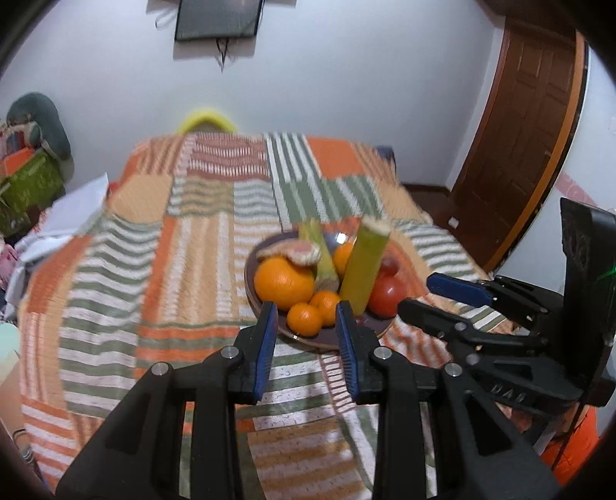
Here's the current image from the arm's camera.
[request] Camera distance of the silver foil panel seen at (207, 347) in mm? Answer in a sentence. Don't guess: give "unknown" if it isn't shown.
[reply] unknown
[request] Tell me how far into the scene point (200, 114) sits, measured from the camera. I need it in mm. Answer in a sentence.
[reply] The range from the camera to point (200, 114) is 995 mm.
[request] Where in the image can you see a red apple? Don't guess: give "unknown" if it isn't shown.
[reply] (387, 295)
